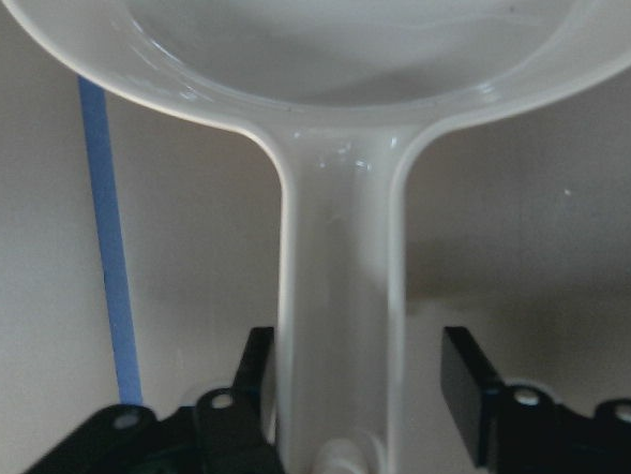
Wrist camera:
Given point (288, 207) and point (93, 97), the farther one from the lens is point (93, 97).
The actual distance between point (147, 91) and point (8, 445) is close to 17 cm.
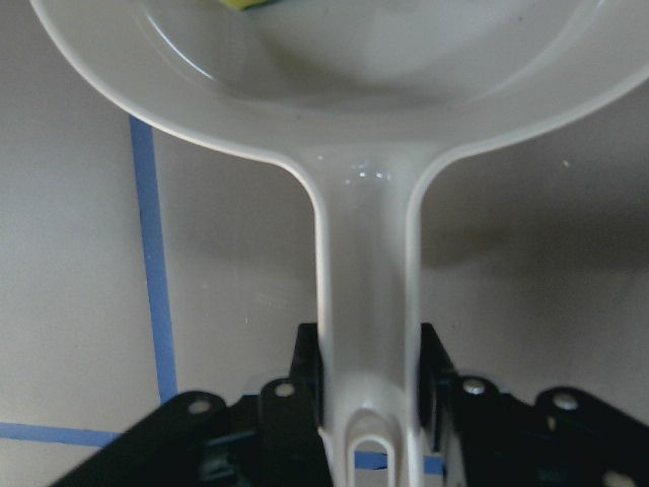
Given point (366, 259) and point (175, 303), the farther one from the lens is point (175, 303).
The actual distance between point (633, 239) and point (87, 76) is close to 21 cm.
